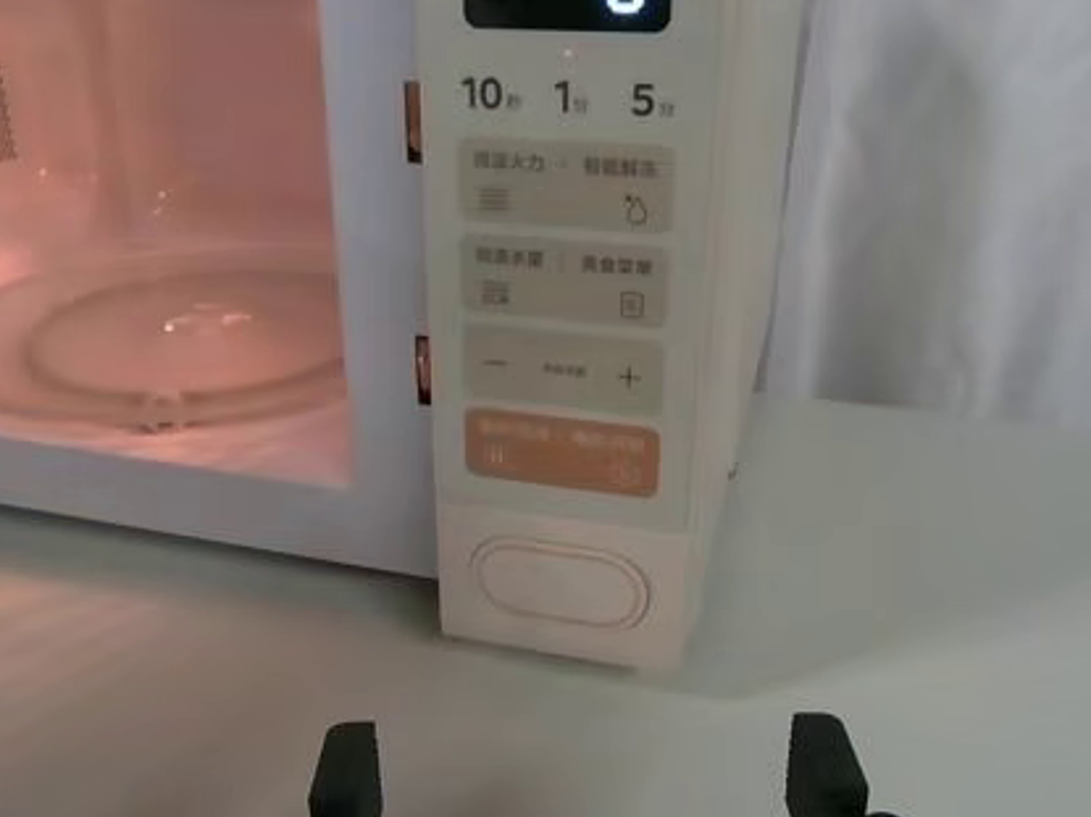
what is distance of the orange key to the camera
A rough figure will do.
31 centimetres
The orange key: how long? A rough figure will do.
6 centimetres
Give me the range from the camera to the button. A rough figure will do.
33 centimetres
How far apart are the orange key @ (563, 461) and the button @ (558, 581) in real space, point to point? A rough figure will do.
4 centimetres
